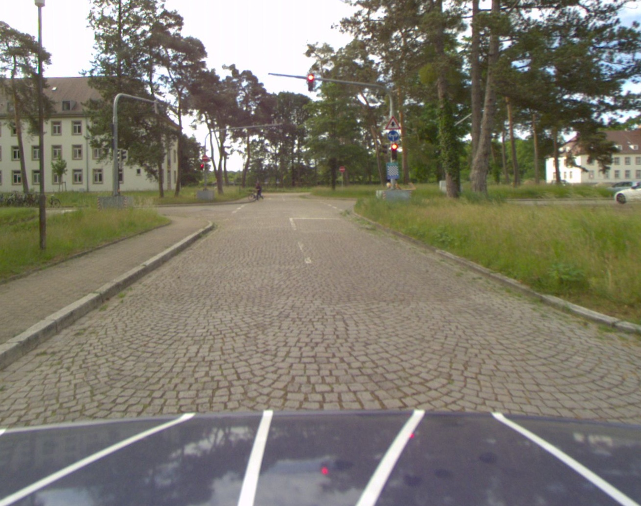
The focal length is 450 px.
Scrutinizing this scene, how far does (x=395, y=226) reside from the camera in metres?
15.1

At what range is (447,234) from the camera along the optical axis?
37.1 ft

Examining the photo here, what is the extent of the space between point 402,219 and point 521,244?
726 cm

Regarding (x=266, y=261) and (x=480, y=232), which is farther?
(x=480, y=232)

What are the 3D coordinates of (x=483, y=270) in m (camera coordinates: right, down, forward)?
(2.88, 0.27, 8.68)

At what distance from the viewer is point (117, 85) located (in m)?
34.1

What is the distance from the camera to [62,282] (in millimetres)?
7127

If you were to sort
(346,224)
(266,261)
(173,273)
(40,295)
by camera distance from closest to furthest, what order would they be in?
1. (40,295)
2. (173,273)
3. (266,261)
4. (346,224)

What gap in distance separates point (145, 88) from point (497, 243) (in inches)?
1300

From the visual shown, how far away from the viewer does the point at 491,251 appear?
9094 millimetres

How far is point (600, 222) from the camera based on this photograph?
908 cm

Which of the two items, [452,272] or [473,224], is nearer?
[452,272]

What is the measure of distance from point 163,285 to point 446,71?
658 inches

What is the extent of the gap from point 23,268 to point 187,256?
13.9 feet

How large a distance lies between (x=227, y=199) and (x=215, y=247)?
29674mm

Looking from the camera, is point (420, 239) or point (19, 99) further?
point (19, 99)

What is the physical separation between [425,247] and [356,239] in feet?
8.66

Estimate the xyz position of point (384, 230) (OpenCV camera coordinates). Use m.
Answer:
(2.07, -0.85, 15.75)

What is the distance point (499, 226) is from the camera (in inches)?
370

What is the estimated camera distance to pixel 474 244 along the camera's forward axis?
9.96 metres

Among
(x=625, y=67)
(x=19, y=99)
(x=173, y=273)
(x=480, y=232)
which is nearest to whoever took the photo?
(x=173, y=273)

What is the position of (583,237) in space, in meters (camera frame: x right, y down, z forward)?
(4.91, -0.37, 9.21)

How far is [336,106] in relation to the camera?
53.5 metres
